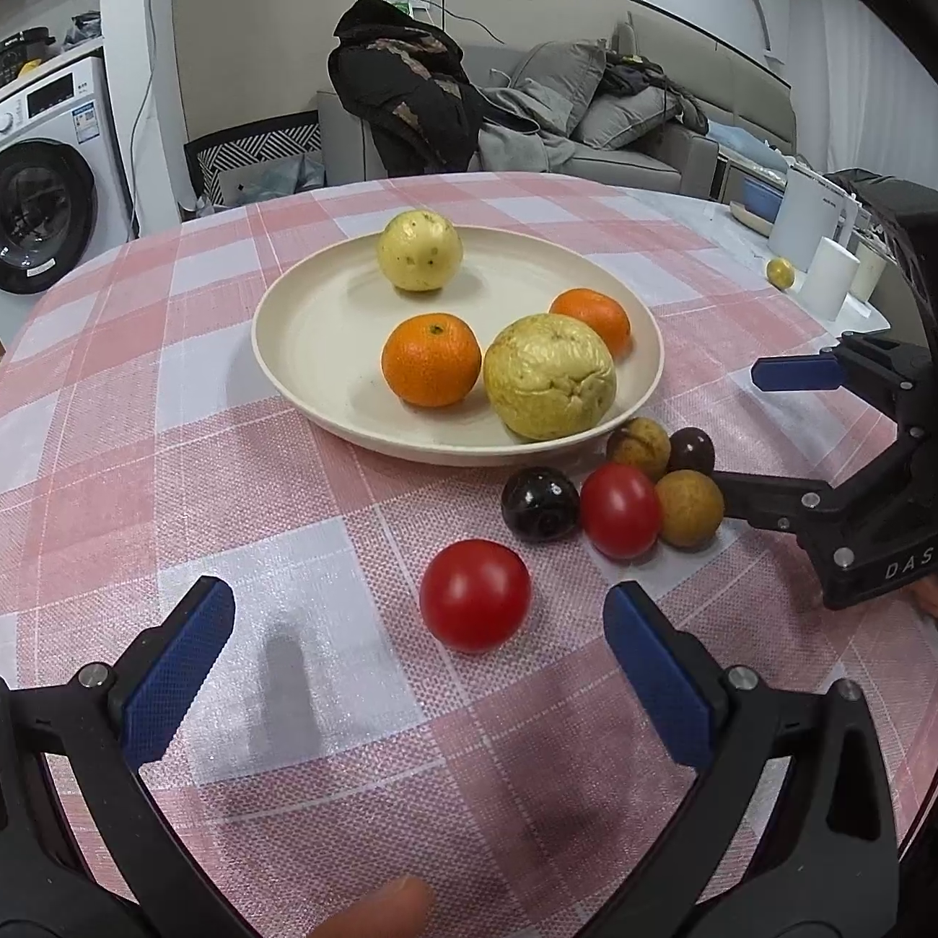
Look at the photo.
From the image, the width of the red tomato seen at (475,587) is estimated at 0.029 m.
